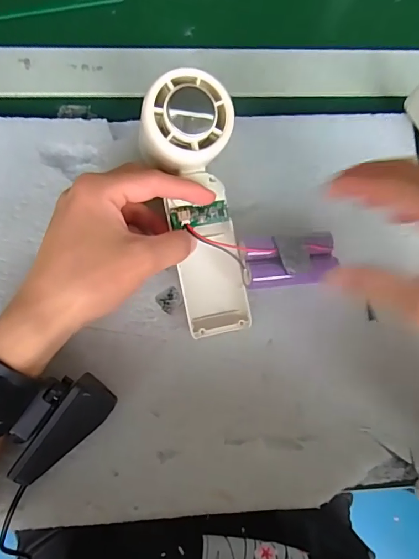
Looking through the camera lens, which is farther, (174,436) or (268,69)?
(268,69)

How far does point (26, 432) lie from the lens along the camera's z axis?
0.236m

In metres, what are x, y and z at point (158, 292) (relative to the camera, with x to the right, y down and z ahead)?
(-0.036, 0.010, 0.303)

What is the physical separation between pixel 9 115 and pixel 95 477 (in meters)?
0.261

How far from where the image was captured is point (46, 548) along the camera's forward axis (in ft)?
1.383

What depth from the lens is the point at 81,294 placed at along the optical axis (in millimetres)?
226

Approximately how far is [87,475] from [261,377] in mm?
132

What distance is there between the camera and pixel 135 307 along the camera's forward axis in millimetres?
295

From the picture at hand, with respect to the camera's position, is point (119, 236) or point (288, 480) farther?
point (288, 480)

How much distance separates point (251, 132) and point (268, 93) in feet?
0.142

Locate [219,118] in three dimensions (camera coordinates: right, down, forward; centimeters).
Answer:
(0.6, -10.0, 27.5)

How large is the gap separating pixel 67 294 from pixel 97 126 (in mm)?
155

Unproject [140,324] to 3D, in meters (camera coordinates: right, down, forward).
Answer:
(-0.048, 0.032, 0.294)

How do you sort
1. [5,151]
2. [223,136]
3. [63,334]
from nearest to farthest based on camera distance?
1. [63,334]
2. [223,136]
3. [5,151]

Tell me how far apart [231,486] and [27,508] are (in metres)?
0.133

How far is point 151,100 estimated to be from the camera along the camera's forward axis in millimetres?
261

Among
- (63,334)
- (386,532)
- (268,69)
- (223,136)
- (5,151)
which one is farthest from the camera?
(386,532)

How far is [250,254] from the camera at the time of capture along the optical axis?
28.7cm

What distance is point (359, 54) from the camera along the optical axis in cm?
36.7

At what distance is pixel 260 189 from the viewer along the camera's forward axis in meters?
0.334

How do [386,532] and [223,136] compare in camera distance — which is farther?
[386,532]

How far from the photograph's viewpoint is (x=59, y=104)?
332mm

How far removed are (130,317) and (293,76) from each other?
0.233 meters
